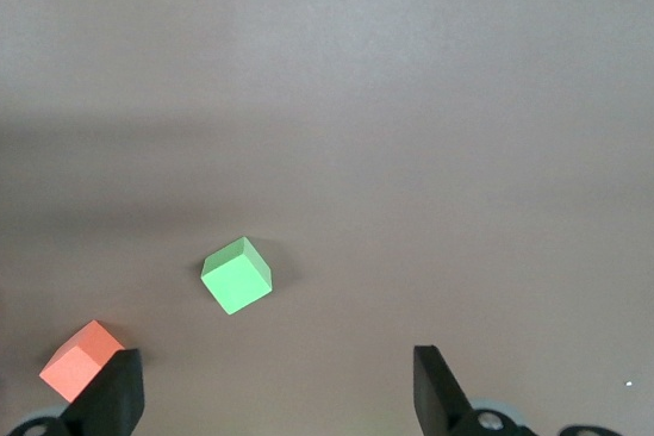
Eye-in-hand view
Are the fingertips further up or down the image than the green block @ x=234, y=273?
Down
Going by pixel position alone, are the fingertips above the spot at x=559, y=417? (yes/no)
Yes
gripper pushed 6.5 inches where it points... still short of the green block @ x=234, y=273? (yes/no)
Yes
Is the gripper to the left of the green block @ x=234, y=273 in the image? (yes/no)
No
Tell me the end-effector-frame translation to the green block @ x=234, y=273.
2.9 inches to the left; 3.3 inches down; 14.3 inches forward
